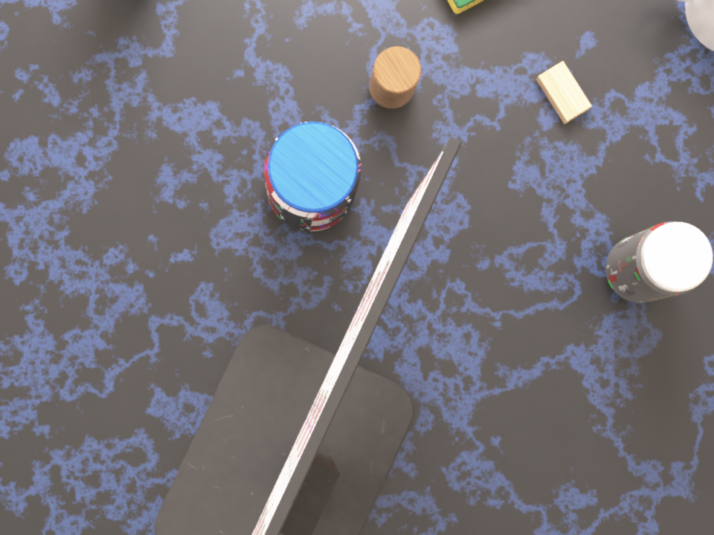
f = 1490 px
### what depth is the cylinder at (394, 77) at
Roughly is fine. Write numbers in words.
four feet

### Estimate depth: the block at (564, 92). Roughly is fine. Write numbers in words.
four feet

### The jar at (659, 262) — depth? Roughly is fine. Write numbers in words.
four feet

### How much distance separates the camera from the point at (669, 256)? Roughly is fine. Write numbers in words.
four feet

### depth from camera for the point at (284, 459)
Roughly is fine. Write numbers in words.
four feet

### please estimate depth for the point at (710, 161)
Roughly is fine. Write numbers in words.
four feet

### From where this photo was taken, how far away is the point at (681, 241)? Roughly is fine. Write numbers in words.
four feet

